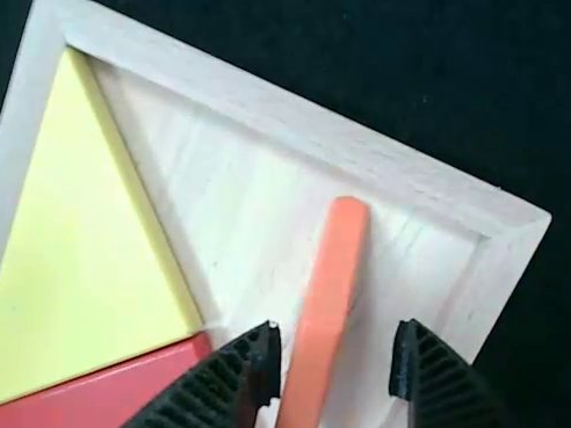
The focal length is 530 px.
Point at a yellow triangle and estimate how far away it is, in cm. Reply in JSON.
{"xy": [80, 256], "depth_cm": 13.4}
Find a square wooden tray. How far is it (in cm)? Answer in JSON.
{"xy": [301, 130], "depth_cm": 12.5}
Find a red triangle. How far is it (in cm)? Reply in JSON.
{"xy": [103, 411], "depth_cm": 14.3}
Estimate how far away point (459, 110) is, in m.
0.123
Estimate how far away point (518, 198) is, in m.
0.124
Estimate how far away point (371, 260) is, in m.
0.132
